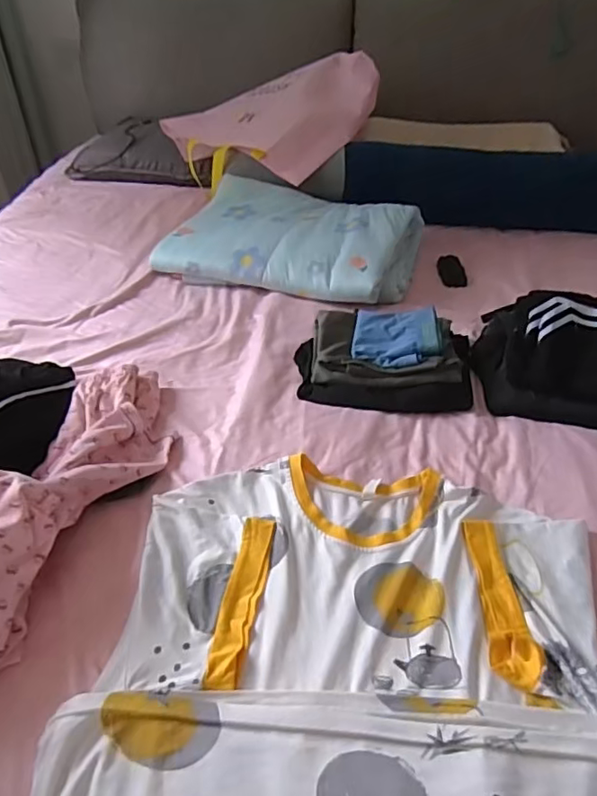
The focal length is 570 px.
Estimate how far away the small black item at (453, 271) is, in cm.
126.1
